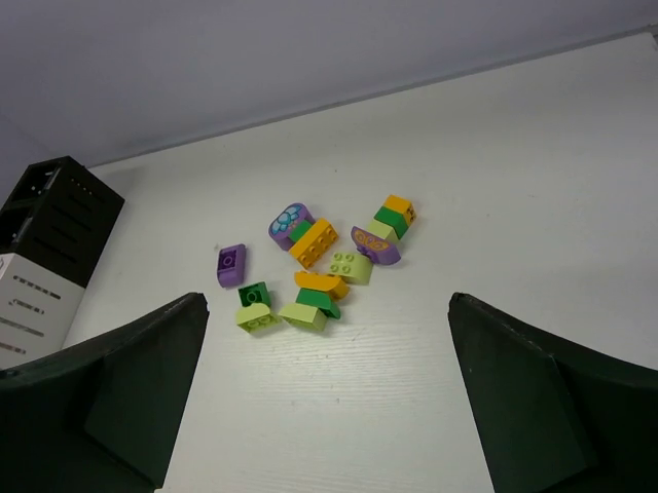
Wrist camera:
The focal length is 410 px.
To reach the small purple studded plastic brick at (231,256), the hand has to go left.
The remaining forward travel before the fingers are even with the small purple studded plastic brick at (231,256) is 283 millimetres.
